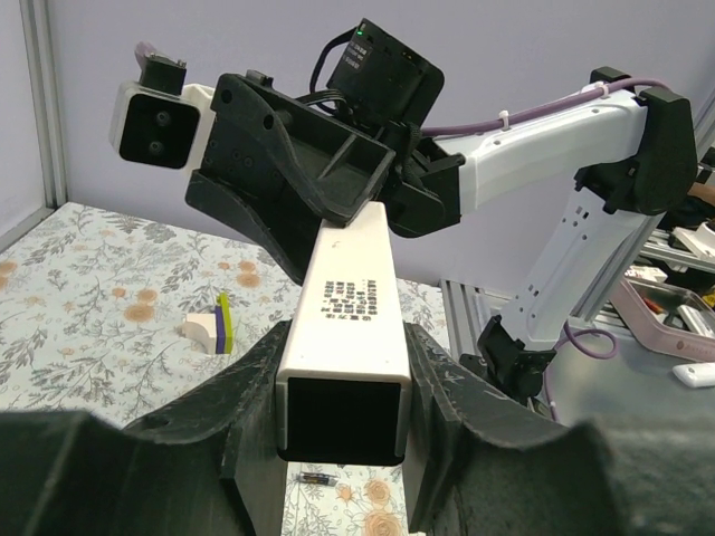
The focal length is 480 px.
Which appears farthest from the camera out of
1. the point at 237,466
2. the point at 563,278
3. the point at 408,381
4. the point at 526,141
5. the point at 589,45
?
the point at 589,45

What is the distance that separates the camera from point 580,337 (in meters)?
0.892

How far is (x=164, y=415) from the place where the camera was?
0.075 meters

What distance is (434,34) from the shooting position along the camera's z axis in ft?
2.331

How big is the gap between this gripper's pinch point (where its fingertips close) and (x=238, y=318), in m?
0.601

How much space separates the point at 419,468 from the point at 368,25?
28.9 cm

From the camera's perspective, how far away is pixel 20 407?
521mm

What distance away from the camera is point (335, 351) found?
0.110 metres

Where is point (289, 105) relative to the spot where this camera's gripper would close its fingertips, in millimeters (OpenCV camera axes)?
(-34, -107, 109)

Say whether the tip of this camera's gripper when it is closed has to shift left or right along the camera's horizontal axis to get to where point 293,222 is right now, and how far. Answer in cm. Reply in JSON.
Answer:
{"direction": "left", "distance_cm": 3.1}

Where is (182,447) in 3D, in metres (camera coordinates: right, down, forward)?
(-0.017, 0.017, 0.046)

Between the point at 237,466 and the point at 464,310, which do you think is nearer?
the point at 237,466

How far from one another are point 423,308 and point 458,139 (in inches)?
19.29

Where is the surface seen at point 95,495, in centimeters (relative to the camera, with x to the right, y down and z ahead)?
(-2.1, 1.8, 3.8)

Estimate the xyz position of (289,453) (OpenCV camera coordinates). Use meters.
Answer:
(-0.015, 0.042, 0.107)

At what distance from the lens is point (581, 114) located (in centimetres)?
40.8

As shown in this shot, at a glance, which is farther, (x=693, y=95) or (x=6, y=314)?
(x=693, y=95)

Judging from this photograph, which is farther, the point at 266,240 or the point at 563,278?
the point at 563,278

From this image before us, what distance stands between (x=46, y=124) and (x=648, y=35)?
95.5 cm

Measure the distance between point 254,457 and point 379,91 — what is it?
0.285 meters

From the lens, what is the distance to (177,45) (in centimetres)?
74.3

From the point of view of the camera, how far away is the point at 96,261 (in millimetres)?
751

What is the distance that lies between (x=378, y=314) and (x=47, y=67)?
0.860m

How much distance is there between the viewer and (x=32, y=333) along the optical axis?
0.607 meters

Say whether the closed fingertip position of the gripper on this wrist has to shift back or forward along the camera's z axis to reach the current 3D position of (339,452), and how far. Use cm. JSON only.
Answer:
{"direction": "back", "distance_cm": 4.1}

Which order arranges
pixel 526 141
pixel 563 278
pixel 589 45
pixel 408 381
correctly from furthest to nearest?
pixel 589 45
pixel 563 278
pixel 526 141
pixel 408 381

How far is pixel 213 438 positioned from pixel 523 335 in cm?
55.7
